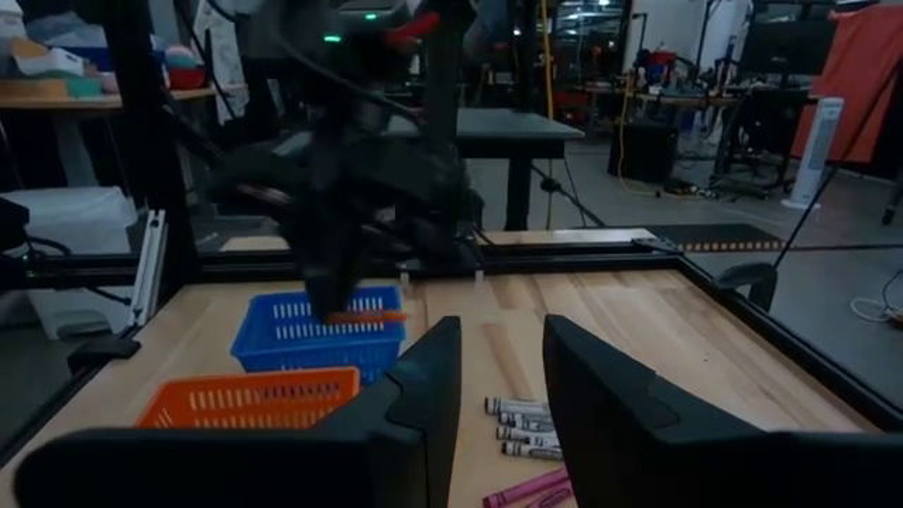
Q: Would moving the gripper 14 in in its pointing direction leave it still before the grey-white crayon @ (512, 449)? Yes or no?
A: No.
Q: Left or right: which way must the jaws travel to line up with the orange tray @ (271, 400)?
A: left
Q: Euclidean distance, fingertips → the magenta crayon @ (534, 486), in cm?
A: 27.5
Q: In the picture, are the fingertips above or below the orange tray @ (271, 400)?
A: Above.
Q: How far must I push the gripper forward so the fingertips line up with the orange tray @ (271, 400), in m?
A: 0.211
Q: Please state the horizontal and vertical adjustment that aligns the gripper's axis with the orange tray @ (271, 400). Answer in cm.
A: 16.2 left, then 18.6 down
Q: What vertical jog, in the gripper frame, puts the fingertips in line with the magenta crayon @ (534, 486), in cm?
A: 22.0 down
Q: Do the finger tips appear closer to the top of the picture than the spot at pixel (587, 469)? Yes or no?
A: Yes.
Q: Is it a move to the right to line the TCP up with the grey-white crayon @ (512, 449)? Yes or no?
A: Yes.
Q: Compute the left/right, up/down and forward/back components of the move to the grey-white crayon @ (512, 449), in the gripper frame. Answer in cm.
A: 3.4 right, then 22.1 down, then 19.5 forward
